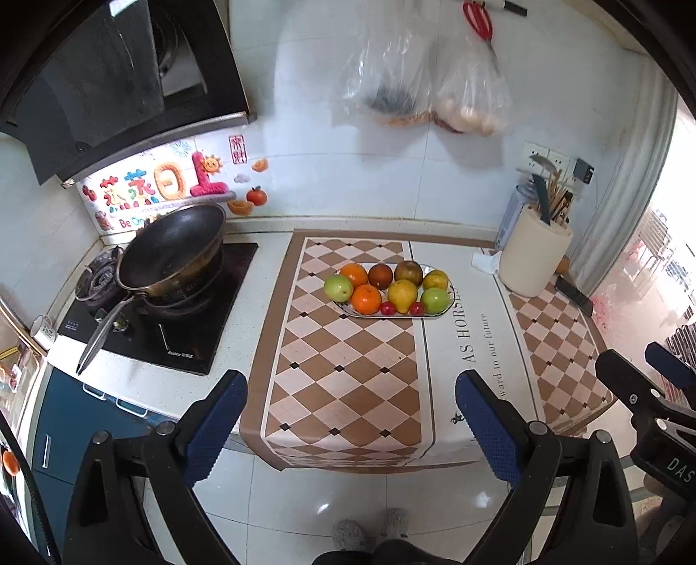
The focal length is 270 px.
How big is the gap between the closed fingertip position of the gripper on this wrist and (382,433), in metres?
0.329

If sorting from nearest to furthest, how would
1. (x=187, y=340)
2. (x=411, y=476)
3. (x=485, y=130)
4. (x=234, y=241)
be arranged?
(x=485, y=130) < (x=187, y=340) < (x=234, y=241) < (x=411, y=476)

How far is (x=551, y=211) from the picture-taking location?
1.561 ft

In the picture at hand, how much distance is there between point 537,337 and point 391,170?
54.3cm

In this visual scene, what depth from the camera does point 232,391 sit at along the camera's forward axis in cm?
9.9

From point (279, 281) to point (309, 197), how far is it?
0.808ft

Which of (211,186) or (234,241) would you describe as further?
(234,241)

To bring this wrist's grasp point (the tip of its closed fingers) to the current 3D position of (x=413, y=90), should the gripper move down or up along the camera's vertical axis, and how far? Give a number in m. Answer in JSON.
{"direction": "up", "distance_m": 0.421}

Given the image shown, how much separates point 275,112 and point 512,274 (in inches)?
27.40

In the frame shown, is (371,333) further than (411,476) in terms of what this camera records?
No

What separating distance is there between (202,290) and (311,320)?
0.875ft

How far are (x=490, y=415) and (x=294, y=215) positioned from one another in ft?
2.401

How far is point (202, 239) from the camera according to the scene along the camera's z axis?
0.584m

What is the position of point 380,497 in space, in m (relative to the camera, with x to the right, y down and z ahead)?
(0.129, 0.849, 0.877)

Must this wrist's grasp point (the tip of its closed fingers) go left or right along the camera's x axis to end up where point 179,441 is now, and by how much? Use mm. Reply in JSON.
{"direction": "left", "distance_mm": 54}

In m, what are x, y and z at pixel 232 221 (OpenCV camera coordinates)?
(-0.352, -0.220, 0.726)

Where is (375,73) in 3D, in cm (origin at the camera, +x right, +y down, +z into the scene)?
(4.4, -38.2, 34.0)

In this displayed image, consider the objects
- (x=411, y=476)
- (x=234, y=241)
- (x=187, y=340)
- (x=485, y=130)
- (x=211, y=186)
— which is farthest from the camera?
(x=411, y=476)

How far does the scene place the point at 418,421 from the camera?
1.328 ft

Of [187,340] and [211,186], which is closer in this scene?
[187,340]

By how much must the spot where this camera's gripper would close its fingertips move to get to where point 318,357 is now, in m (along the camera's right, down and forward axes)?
(-0.059, 0.083, 0.358)

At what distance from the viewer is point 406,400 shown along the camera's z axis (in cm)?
43.1

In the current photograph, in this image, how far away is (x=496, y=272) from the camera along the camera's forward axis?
640mm

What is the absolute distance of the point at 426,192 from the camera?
65.2 cm

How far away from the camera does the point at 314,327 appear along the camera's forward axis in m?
0.534

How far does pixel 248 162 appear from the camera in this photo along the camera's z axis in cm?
59.6

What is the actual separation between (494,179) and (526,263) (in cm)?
24.5
